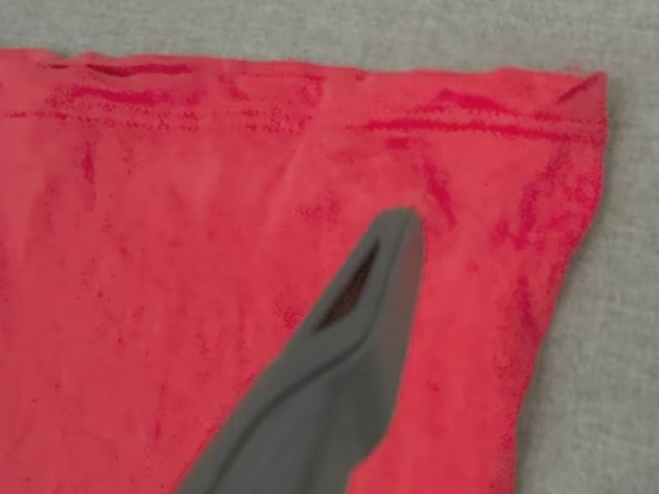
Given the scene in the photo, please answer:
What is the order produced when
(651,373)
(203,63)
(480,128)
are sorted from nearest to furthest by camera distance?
(651,373)
(480,128)
(203,63)

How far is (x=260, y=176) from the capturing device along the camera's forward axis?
22.5 centimetres

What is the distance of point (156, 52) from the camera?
0.260 meters

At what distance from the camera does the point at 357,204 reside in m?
0.206

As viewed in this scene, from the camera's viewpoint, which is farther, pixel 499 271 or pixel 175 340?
pixel 175 340

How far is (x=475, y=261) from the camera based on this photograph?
7.27 inches

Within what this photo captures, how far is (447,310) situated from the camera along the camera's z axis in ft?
0.607

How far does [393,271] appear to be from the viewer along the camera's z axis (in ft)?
0.308

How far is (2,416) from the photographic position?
24.5 centimetres

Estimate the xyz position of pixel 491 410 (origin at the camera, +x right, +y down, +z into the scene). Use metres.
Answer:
(0.036, 0.037, 0.173)

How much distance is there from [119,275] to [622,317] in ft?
0.465

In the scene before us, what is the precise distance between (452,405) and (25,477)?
0.122 m

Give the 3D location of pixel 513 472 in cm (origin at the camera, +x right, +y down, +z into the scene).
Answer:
(4.0, 5.0, 16.8)

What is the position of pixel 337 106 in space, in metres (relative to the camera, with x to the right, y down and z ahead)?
(0.002, -0.039, 0.218)

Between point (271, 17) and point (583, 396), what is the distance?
0.490 ft

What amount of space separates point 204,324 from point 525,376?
0.290ft

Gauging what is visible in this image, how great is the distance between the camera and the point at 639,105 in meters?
0.177

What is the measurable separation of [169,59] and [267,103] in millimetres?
41

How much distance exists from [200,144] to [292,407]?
0.556 feet

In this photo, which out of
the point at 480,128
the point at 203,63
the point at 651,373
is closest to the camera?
the point at 651,373

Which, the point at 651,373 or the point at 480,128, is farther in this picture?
the point at 480,128

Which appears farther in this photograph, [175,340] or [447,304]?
[175,340]

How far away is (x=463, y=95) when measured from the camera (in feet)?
0.643
